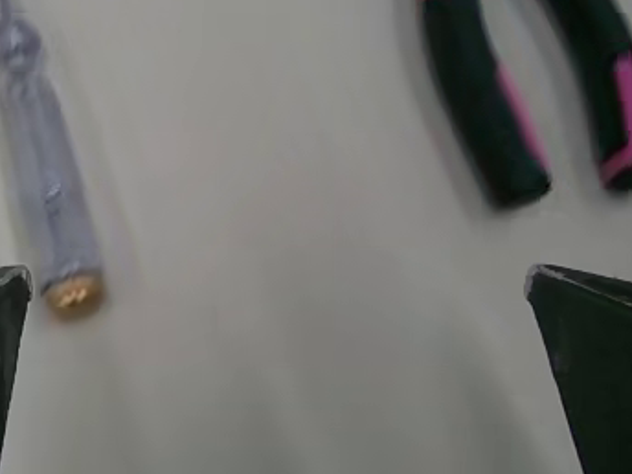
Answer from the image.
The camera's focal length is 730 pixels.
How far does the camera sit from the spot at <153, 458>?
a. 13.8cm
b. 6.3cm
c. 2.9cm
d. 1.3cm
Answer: a
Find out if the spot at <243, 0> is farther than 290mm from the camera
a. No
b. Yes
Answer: a
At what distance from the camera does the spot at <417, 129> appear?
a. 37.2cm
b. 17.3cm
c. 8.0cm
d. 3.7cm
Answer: b
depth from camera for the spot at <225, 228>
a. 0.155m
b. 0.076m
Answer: a
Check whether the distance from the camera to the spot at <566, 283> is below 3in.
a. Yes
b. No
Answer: b
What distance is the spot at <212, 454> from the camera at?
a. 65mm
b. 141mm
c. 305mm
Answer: b
